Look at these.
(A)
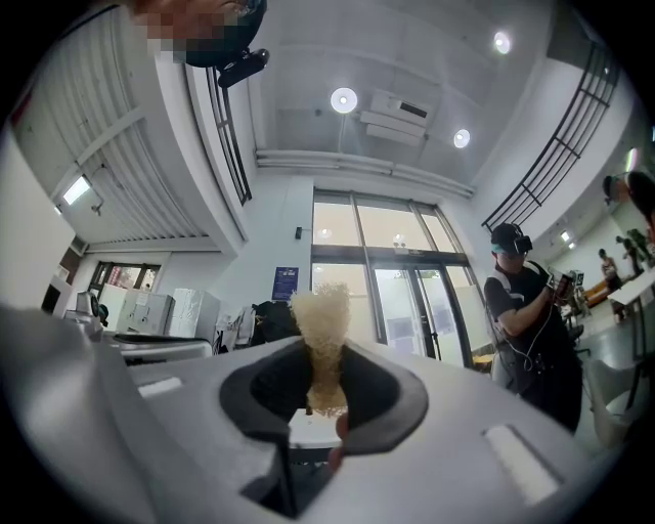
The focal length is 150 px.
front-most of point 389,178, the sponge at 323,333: sponge at 323,333
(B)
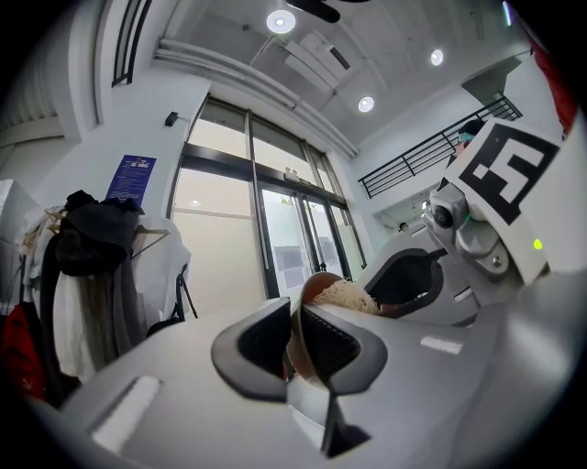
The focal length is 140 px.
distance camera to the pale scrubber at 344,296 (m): 0.09
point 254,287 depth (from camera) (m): 1.35
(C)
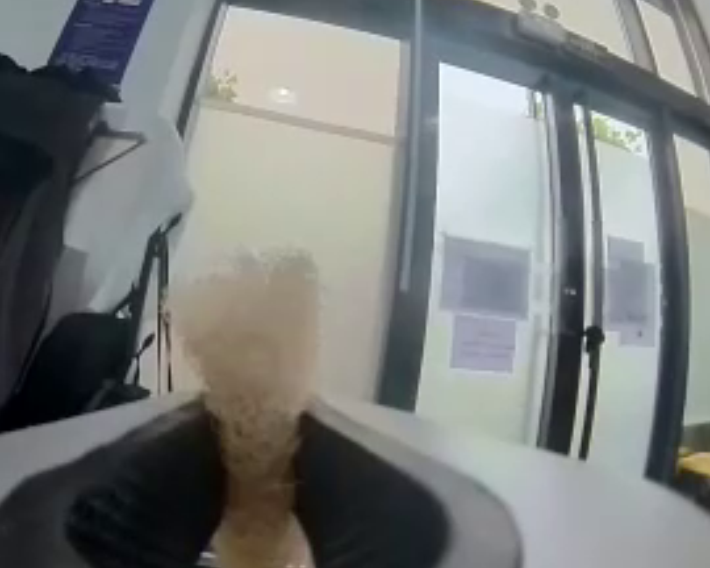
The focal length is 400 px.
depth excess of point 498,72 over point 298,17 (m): 0.24
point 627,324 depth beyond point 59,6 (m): 0.97
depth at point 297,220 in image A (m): 2.48
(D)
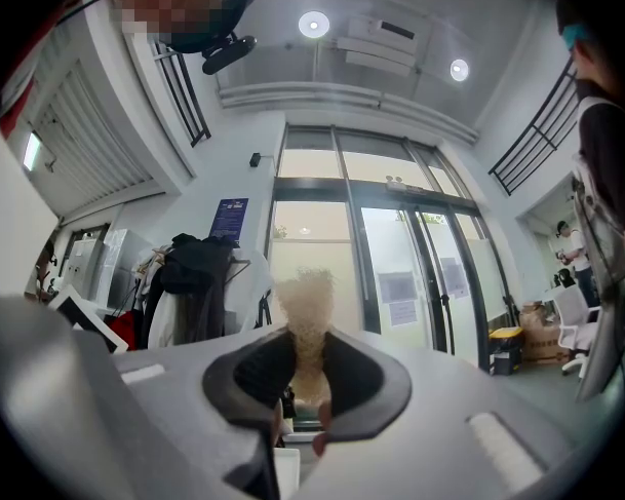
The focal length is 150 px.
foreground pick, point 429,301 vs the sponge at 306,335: sponge at 306,335
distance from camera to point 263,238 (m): 1.42
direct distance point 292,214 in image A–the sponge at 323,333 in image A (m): 2.68
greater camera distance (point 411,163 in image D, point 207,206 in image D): point 411,163 in image D
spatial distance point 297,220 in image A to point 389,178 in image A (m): 2.73
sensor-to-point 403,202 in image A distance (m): 3.82
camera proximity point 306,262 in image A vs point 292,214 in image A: point 306,262 in image A
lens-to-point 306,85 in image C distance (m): 1.56
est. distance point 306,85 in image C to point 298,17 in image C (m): 0.39
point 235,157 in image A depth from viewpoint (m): 1.91
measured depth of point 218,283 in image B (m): 1.14
